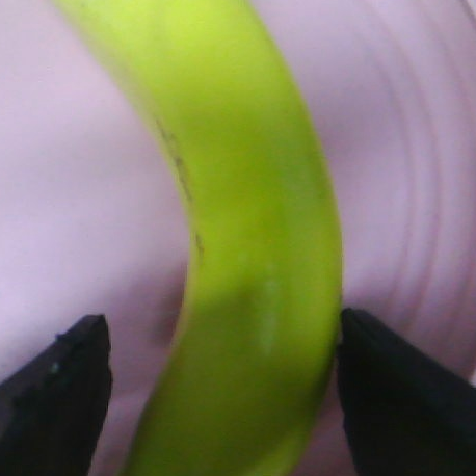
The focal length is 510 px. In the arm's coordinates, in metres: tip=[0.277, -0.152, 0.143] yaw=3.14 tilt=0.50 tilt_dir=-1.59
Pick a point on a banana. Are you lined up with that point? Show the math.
Banana: at (229, 415)
Going straight down, the gripper lands at: (220, 373)
Offset right in the image ≈ 0.002 m
Offset up in the image ≈ -0.007 m
Image right, in the arm's axes = (cos(yaw), sin(yaw)) = (cos(3.14), sin(3.14)) = (-1.000, 0.002)
Image up, in the arm's axes = (-sin(yaw), cos(yaw)) = (-0.002, -1.000)
Move = offset right × image right + offset up × image up = 0.002 × (-1.000, 0.002) + (-0.007) × (-0.002, -1.000) = (-0.002, 0.007) m
Target = tip + move = (0.277, -0.152) + (-0.002, 0.007) = (0.275, -0.145) m
Length of the move = √((-0.002)² + 0.007²) = 0.007 m
Lined up (within 0.02 m)? 0.007 < 0.02, so yes
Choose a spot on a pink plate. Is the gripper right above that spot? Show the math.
Pink plate: at (35, 214)
Going straight down, the gripper lands at: (220, 373)
Offset right in the image ≈ -0.052 m
Offset up in the image ≈ 0.039 m
Image right, in the arm's axes = (cos(yaw), sin(yaw)) = (cos(3.14), sin(3.14)) = (-1.000, 0.002)
Image up, in the arm's axes = (-sin(yaw), cos(yaw)) = (-0.002, -1.000)
Move = offset right × image right + offset up × image up = -0.052 × (-1.000, 0.002) + 0.039 × (-0.002, -1.000) = (0.052, -0.039) m
Target = tip + move = (0.277, -0.152) + (0.052, -0.039) = (0.329, -0.191) m
Length of the move = √(0.052² + (-0.039)²) = 0.065 m
Lined up (within 0.02 m)? 0.065 ≥ 0.02, so no
